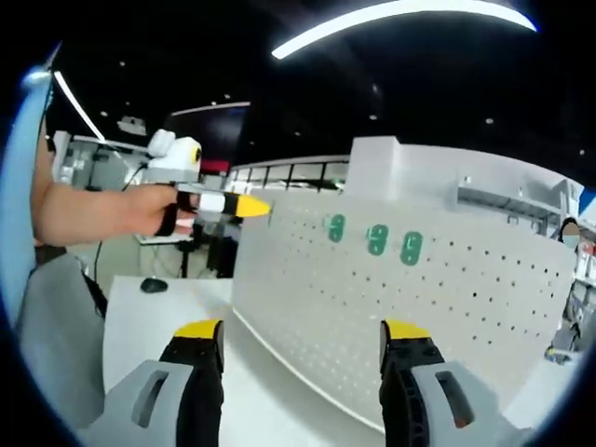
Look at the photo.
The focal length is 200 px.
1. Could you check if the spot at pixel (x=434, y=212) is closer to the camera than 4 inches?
No.
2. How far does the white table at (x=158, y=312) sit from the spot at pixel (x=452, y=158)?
123.9 inches.
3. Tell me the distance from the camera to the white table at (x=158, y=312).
15.3 inches.
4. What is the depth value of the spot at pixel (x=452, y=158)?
77.9 inches.
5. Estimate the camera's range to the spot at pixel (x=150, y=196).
7.8 inches.
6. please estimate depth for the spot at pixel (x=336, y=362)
11.1 inches.
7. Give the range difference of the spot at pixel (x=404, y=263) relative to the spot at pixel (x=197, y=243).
-137.0 inches.
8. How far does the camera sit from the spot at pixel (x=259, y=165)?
207.9 inches.
